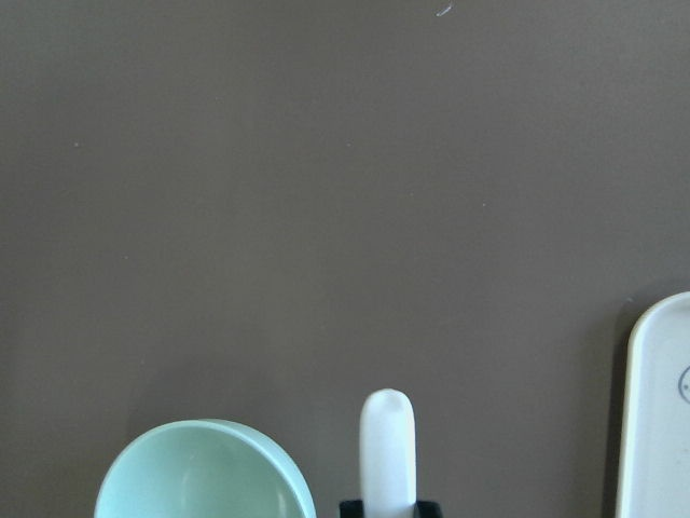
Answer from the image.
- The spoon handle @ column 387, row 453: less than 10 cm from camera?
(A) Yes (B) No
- B
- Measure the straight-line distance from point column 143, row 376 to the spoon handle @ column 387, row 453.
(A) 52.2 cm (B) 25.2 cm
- B
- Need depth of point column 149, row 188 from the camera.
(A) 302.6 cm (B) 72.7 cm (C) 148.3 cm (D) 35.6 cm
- D
